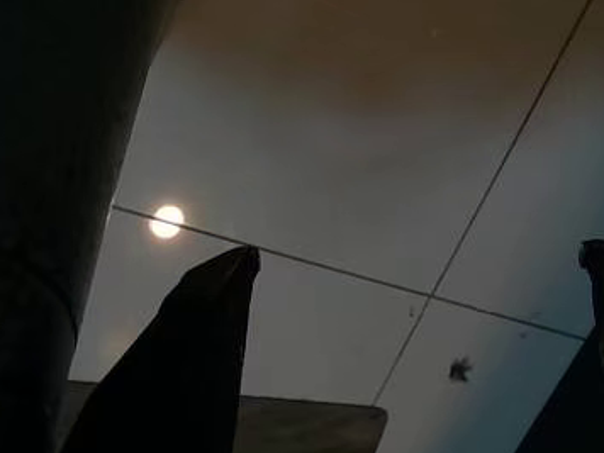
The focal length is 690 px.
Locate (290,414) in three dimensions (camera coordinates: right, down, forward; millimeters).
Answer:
(-11, 227, 867)

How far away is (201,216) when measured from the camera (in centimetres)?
70.8

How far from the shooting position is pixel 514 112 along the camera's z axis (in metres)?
0.718

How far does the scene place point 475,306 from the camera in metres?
0.837

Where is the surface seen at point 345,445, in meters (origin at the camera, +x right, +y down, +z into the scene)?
(0.058, 0.279, 0.909)

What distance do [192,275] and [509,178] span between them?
709 mm

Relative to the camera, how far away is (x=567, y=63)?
27.66 inches

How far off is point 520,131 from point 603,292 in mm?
671

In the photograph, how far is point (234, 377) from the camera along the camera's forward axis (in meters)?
0.102

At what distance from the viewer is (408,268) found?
0.790 metres

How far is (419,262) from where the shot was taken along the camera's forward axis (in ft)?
2.591

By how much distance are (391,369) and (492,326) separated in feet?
0.456

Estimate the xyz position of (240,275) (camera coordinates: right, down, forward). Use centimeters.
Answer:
(-0.9, 0.7, 10.4)

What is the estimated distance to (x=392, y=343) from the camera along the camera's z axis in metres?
0.836

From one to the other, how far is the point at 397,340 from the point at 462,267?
0.391 ft

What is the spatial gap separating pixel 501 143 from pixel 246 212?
287 mm

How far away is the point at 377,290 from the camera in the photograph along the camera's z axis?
0.796 metres
